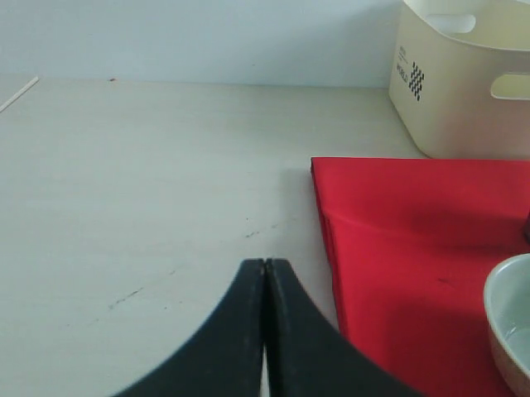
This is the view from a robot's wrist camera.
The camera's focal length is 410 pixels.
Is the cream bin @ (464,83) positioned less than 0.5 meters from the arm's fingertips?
Yes.
